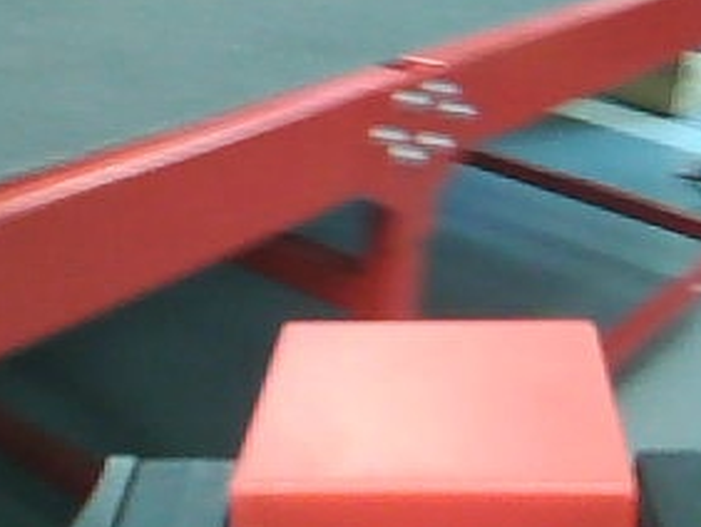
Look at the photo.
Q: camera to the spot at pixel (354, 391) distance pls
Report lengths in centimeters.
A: Roughly 11.4 cm from the viewpoint.
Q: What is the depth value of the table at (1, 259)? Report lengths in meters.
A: That's 0.745 m.
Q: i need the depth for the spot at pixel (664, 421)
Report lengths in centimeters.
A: I'd estimate 297.3 cm.
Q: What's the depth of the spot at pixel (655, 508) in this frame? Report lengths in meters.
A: About 0.103 m.
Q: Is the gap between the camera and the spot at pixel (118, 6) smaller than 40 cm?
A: No.
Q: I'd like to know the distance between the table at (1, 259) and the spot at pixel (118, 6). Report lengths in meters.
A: I'd say 0.335 m.
